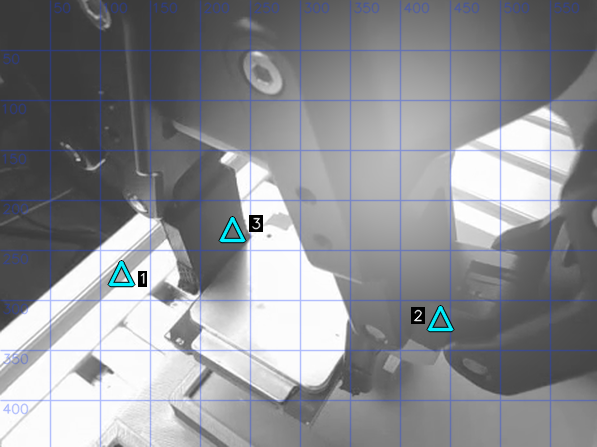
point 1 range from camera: 23cm
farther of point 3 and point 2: Point 3
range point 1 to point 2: 16cm
